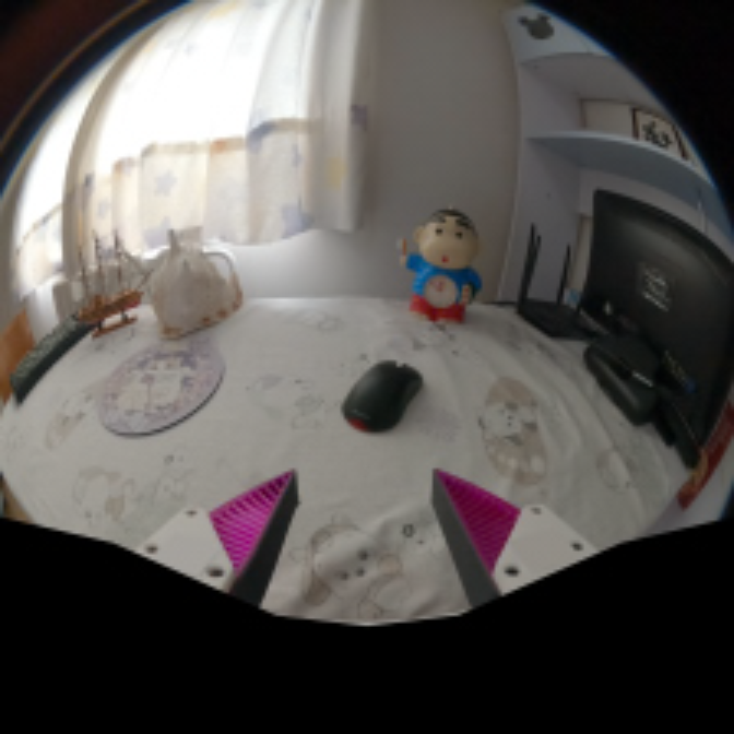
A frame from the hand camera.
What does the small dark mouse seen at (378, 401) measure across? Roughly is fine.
7 cm

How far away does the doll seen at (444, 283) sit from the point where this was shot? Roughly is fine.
50 cm

